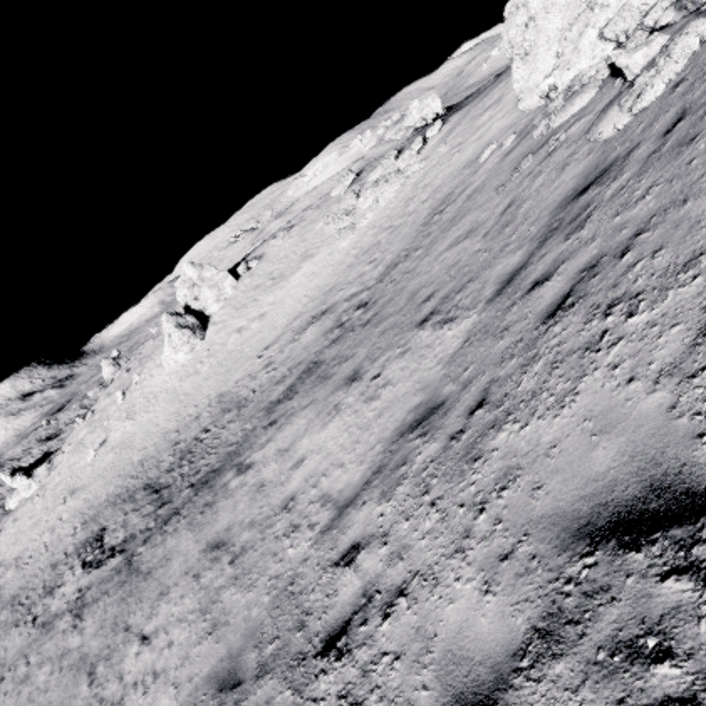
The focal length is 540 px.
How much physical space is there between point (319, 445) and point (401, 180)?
15.8 metres

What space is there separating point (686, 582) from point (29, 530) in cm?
3020

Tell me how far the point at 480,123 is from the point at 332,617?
59.1ft

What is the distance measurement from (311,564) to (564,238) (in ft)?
18.4

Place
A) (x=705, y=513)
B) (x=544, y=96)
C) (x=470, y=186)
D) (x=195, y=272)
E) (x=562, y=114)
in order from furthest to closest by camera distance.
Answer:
(x=195, y=272) > (x=470, y=186) > (x=544, y=96) > (x=562, y=114) > (x=705, y=513)

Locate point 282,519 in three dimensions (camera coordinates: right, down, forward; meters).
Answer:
(-1.27, 2.83, 9.64)

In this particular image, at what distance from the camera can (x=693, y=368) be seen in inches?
156

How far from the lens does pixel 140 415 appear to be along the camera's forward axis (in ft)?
90.8

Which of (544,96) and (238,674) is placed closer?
(238,674)

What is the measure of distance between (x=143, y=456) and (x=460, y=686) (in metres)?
22.0

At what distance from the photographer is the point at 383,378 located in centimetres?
1003

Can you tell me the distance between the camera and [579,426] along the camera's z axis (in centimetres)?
463

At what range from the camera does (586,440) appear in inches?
176

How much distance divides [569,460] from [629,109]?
20.1ft

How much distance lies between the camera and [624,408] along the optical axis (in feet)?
14.1

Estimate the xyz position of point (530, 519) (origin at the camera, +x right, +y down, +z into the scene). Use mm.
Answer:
(1351, 1253, 4470)

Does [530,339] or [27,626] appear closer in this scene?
[530,339]

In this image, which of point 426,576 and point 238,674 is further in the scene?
point 238,674

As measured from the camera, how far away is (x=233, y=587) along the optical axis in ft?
30.1

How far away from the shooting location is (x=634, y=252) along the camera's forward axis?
5.50 m

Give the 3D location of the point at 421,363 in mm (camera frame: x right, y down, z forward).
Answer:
(1092, 117, 9047)

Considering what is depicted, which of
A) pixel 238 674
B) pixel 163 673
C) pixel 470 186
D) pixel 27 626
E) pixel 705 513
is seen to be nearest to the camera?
pixel 705 513

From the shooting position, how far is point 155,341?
3361cm
